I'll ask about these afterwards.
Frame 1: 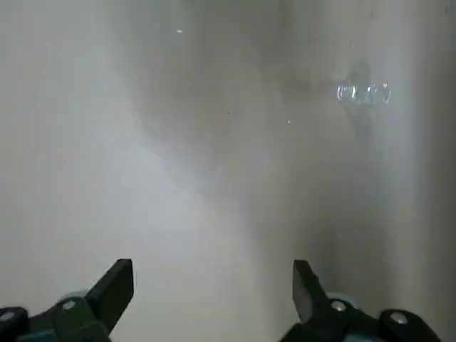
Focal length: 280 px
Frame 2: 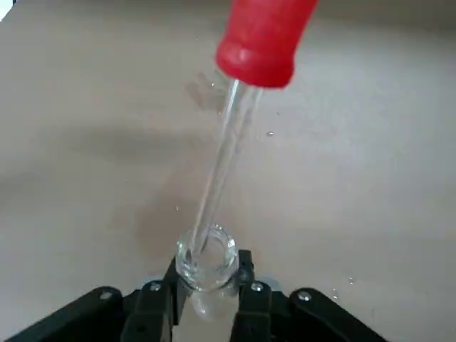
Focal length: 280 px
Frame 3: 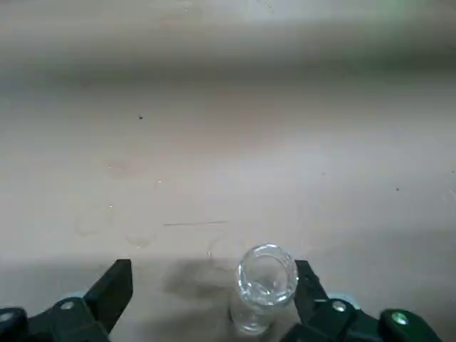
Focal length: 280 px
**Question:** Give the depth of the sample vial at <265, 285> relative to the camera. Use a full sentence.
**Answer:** The sample vial at <265, 285> appears at a camera distance of 0.130 meters.

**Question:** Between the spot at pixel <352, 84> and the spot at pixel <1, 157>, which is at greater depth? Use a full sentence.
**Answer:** From the camera's viewpoint, the farther of the spot at pixel <352, 84> and the spot at pixel <1, 157> is the spot at pixel <352, 84>.

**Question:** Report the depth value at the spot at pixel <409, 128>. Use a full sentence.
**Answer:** The distance from the camera to the spot at pixel <409, 128> is 0.263 meters.

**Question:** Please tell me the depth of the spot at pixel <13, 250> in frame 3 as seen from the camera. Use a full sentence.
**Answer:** The z-distance from the camera to the spot at pixel <13, 250> in frame 3 is 0.183 meters.

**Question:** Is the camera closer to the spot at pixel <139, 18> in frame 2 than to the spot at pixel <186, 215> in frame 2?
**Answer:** No

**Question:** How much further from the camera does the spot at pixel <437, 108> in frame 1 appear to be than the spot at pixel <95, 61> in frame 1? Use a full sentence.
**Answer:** Subtracting the depth of the spot at pixel <95, 61> in frame 1 from that of the spot at pixel <437, 108> in frame 1 gives 0.072 meters.

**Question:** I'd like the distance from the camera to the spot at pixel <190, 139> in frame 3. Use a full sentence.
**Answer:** The spot at pixel <190, 139> in frame 3 lies at roughly 0.246 meters from the camera.

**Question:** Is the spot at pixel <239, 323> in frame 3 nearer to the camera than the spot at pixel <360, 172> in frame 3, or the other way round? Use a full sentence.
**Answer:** Looking at the spot at pixel <360, 172> in frame 3 and the spot at pixel <239, 323> in frame 3, the camera sits closer to the spot at pixel <239, 323> in frame 3.

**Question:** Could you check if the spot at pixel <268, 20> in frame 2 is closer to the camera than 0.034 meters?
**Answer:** No

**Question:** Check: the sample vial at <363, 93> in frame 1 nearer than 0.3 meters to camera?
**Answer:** No

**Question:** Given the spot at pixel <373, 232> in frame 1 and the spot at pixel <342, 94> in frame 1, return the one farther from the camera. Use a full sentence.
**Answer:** Comparing how far the spot at pixel <373, 232> in frame 1 and the spot at pixel <342, 94> in frame 1 are from the camera, the farther is the spot at pixel <373, 232> in frame 1.

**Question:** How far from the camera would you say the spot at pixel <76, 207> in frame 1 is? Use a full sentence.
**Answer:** Along the camera's viewing axis, the spot at pixel <76, 207> in frame 1 is 0.380 meters out.

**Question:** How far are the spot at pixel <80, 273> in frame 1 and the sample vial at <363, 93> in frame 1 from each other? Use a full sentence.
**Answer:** The straight-line distance between the spot at pixel <80, 273> in frame 1 and the sample vial at <363, 93> in frame 1 is 0.488 meters.

